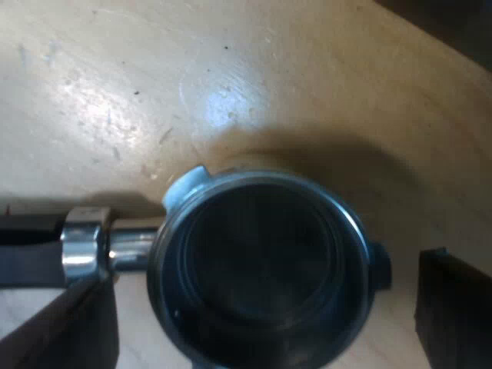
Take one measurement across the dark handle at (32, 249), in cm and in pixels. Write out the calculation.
Actual span ≈ 2.3 cm
Edge pixels: (32, 215), (32, 286)
Span in pixels = 286 - 215 = 71 px
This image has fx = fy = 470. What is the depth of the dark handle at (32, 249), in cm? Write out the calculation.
Depth = focal length × actual span / span in pixels = 470 × 2.3 / 71 = 15.2 cm
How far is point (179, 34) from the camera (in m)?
0.14
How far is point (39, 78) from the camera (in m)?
0.15
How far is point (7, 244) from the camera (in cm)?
14.6
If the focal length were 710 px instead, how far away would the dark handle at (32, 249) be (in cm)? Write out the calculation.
Depth = focal length × actual span / span in pixels = 710 × 2.3 / 71 = 23.0 cm
